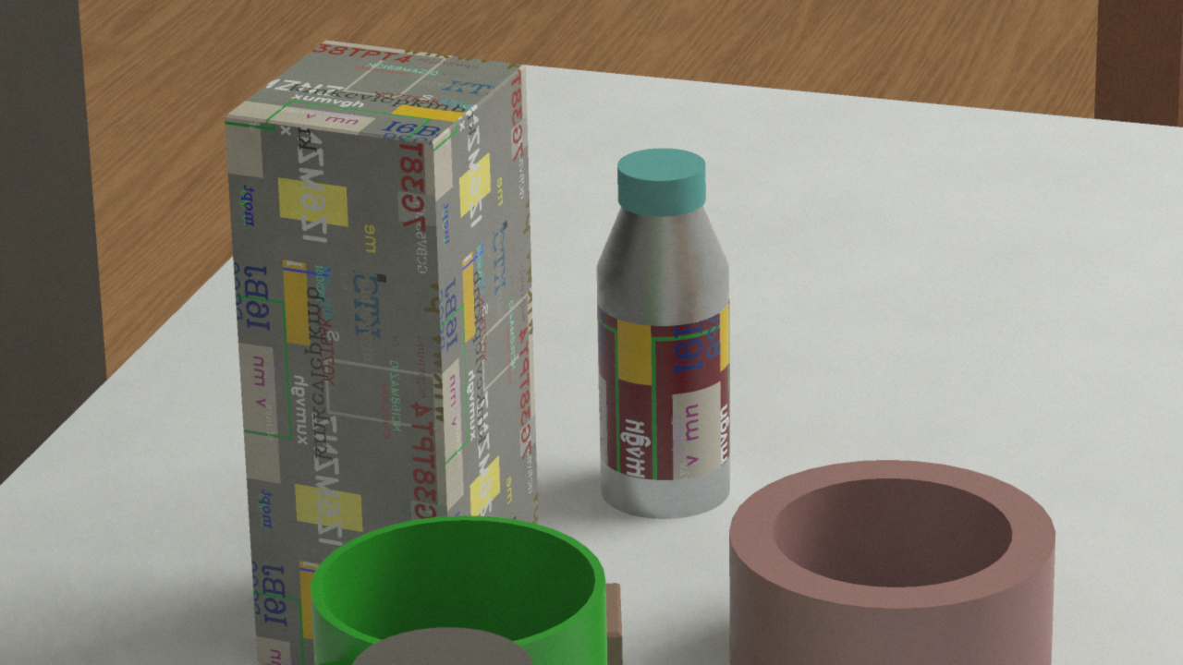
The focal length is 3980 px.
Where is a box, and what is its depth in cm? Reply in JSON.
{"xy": [378, 308], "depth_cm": 121.9}
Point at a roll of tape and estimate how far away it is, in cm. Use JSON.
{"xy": [891, 549], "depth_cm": 130.8}
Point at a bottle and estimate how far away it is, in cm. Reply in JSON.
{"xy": [664, 343], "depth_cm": 135.2}
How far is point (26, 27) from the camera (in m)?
1.81
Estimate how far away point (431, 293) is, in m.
1.21
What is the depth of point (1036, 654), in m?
1.25
